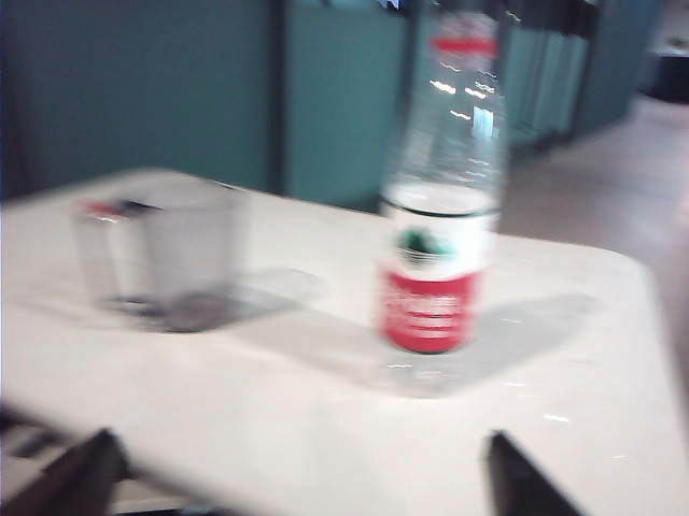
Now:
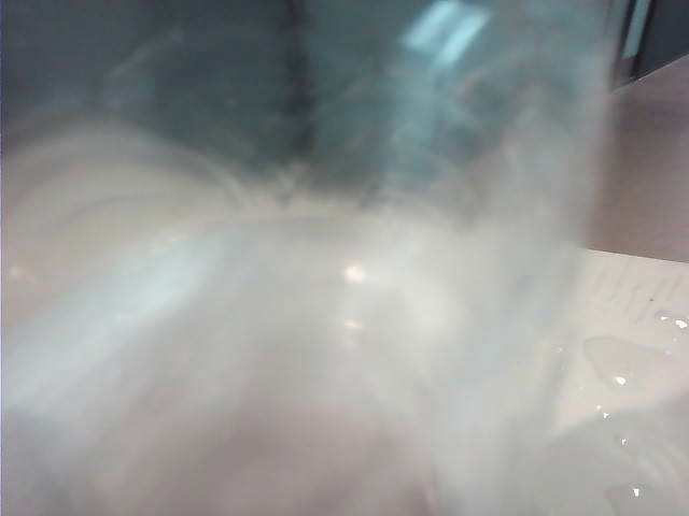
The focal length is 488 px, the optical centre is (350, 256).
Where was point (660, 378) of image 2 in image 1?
[499, 273]
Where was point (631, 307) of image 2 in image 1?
[494, 252]
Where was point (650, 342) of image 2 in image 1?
[499, 263]
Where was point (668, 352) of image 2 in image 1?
[506, 266]
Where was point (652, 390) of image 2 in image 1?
[495, 276]
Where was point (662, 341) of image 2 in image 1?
[504, 262]
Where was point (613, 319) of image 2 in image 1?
[484, 255]
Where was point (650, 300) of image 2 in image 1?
[504, 249]
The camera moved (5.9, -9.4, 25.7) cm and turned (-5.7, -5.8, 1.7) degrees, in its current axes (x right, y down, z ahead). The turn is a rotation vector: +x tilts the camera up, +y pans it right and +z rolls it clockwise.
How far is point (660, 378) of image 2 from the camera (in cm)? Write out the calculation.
Same point in image 1: (499, 273)
Lens distortion: small
Corrected for the turn = (499, 273) rotated by (5.7, 5.8, -1.7) degrees = (555, 219)
Parallax in y = 219 - 378 = -159 px
Pixels from centre = 219 - 256 = -37 px
Depth = (focal length * move down - pixels from centre * move ahead) / parallax = (488 * (-9.4) - (-37) * 25.7) / (-159) = (-4587.2 - (-950.9)) / (-159) = -3636.3 / (-159) = 22.9 cm
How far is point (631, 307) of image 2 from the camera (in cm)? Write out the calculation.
Same point in image 1: (494, 252)
Lens distortion: small
Corrected for the turn = (494, 252) rotated by (5.7, 5.8, -1.7) degrees = (550, 197)
Parallax in y = 197 - 307 = -110 px
Pixels from centre = 197 - 256 = -59 px
Depth = (focal length * move down - pixels from centre * move ahead) / parallax = (488 * (-9.4) - (-59) * 25.7) / (-110) = (-4587.2 - (-1516.3)) / (-110) = -3070.9 / (-110) = 27.9 cm
